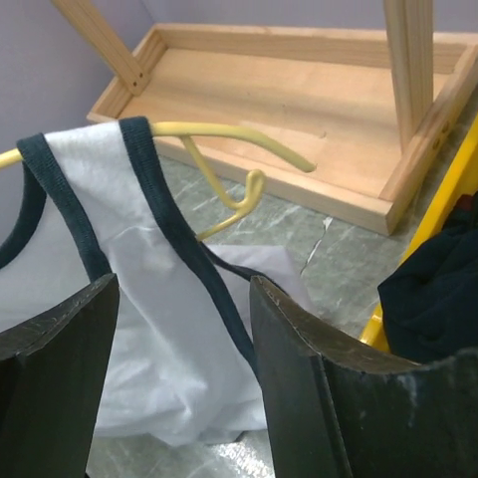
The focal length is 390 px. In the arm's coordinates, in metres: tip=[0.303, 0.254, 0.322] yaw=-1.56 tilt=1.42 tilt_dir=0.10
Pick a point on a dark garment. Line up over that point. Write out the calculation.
Dark garment: pixel (443, 301)
Going straight down, the gripper lands at: (345, 394)
Error right in the picture ≈ 0.098 m
Error up in the picture ≈ 0.045 m
Picture right, in the arm's axes = (cos(yaw), sin(yaw)) = (cos(-1.56), sin(-1.56)) = (0.011, -1.000)
Picture up, in the arm's axes = (-sin(yaw), cos(yaw)) = (1.000, 0.011)
Move = error right × picture right + error up × picture up = 0.098 × (0.011, -1.000) + 0.045 × (1.000, 0.011) = (0.046, -0.098) m
Target = tip + move = (0.303, 0.254) + (0.046, -0.098) = (0.349, 0.156) m
Length of the move = √(0.046² + (-0.098)²) = 0.108 m
Already lined up (within 0.02 m)? 0.108 ≥ 0.02, so no
